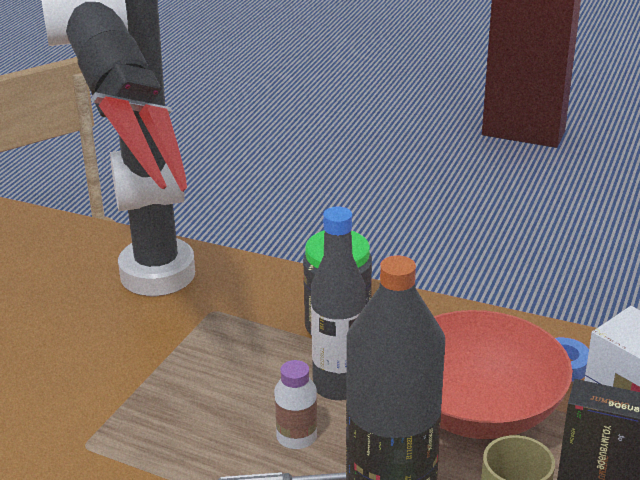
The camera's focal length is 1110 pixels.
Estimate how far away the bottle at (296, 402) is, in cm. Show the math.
Actual span ≈ 10.0 cm
Edges: (296, 360), (296, 448)
Span in the image = 448 − 360 = 88 px
Distance from the camera = focal length × actual span / span in the image = 1110 × 10.0 / 88 = 126.1 cm
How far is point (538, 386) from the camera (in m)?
1.253
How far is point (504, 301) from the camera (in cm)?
303.0
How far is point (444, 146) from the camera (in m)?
3.787
